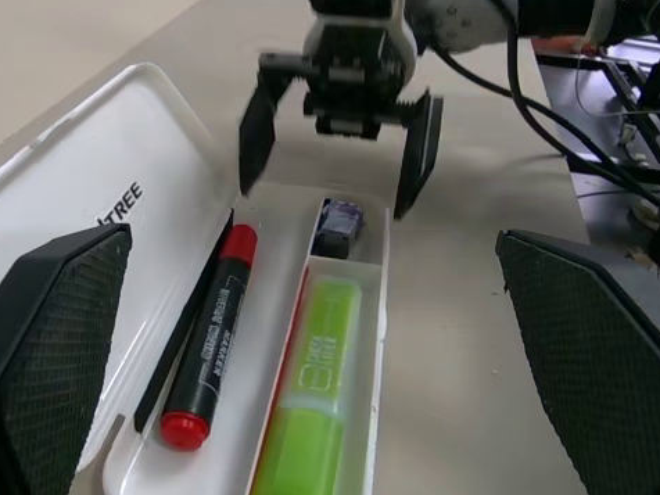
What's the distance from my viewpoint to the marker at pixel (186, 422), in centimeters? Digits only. 20.2
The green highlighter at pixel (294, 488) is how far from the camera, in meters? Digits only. 0.184
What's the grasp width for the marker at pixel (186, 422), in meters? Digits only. 0.017
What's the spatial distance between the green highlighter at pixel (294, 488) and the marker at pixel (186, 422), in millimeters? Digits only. 46
